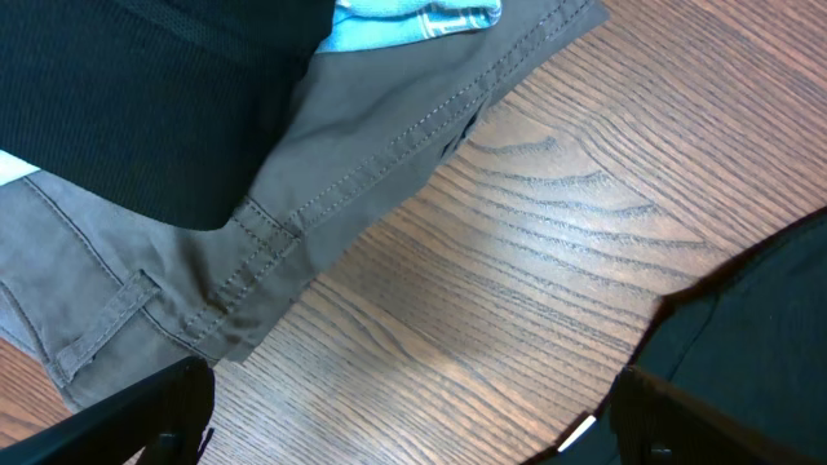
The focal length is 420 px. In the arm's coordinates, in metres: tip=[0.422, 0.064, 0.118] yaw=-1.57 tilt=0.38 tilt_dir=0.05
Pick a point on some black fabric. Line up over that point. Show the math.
Black fabric: at (737, 346)
Where the gripper would land: (418, 281)
Gap right in the picture ≈ 0.163 m
Gap up in the picture ≈ -0.031 m
Picture right, in the arm's axes = (cos(yaw), sin(yaw)) = (cos(-1.57), sin(-1.57)) = (0.001, -1.000)
Picture up, in the arm's axes = (-sin(yaw), cos(yaw)) = (1.000, 0.001)
Move = gap right × picture right + gap up × picture up = 0.163 × (0.001, -1.000) + (-0.031) × (1.000, 0.001) = (-0.031, -0.163) m
New position = tip + move = (0.422, 0.064) + (-0.031, -0.163) = (0.391, -0.099) m
Distance to move = √((-0.031)² + (-0.163)²) = 0.166 m
Lined up before moving (within 0.02 m)? 0.166 ≥ 0.02, so no
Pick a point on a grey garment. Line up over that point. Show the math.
Grey garment: at (133, 292)
Where the gripper would land: (418, 281)
Gap right in the picture ≈ -0.101 m
Gap up in the picture ≈ 0.007 m (measured parallel to the ground, though from here the point appears below the landing spot)
Picture right, in the arm's axes = (cos(yaw), sin(yaw)) = (cos(-1.57), sin(-1.57)) = (0.001, -1.000)
Picture up, in the arm's axes = (-sin(yaw), cos(yaw)) = (1.000, 0.001)
Move = gap right × picture right + gap up × picture up = -0.101 × (0.001, -1.000) + 0.007 × (1.000, 0.001) = (0.007, 0.101) m
New position = tip + move = (0.422, 0.064) + (0.007, 0.101) = (0.429, 0.165) m
Distance to move = √(0.007² + 0.101²) = 0.101 m
Lined up before moving (within 0.02 m)? 0.101 ≥ 0.02, so no
